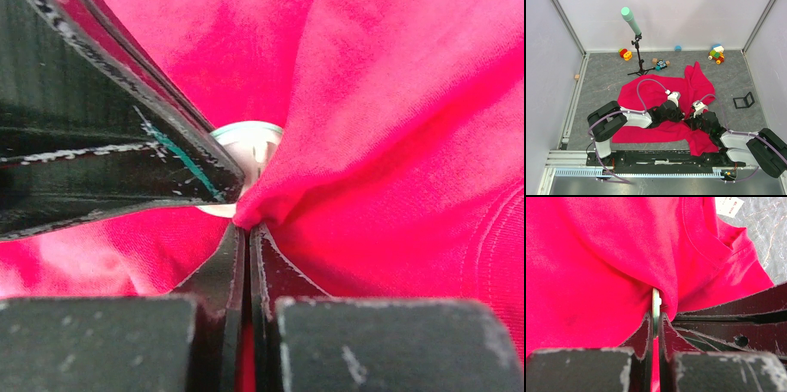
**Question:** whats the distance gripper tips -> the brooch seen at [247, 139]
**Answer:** Approx. 4.2 cm.

